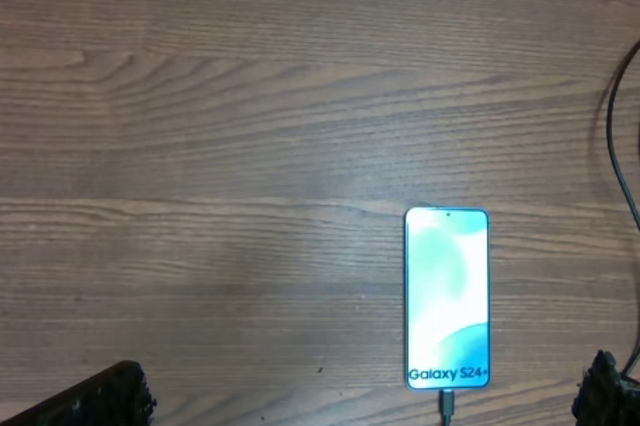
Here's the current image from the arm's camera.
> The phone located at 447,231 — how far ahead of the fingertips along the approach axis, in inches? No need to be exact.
The phone located at 447,231 is 11 in ahead.
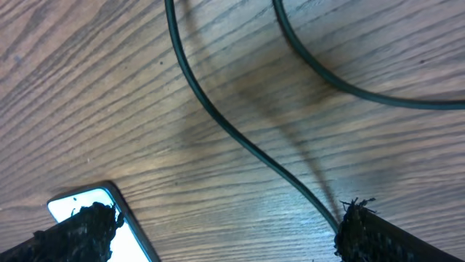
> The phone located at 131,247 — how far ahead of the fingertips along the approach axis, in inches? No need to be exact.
The phone located at 131,247 is 3 in ahead.
